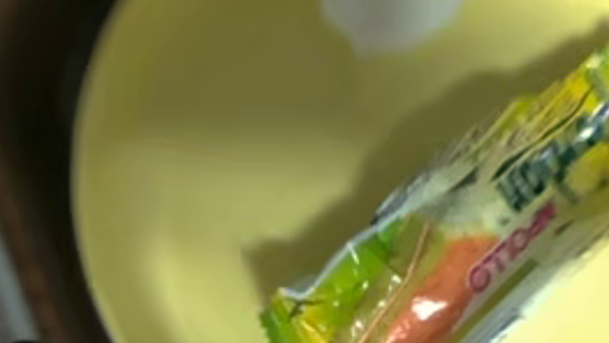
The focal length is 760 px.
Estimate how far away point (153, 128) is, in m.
0.214
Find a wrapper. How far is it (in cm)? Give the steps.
Position in the image: (380, 332)
Endpoints: (418, 176), (536, 297)
Apparent size = sqrt((536 - 418)^2 + (297 - 176)^2) = 169 px
Real size: about 4.5 cm
Depth = focal length * real size / apparent size = 760 * 4.5 / 169 = 20.2 cm
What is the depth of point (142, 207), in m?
0.210
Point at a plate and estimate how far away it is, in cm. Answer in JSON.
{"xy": [253, 133], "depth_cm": 22.0}
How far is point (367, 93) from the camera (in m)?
0.223
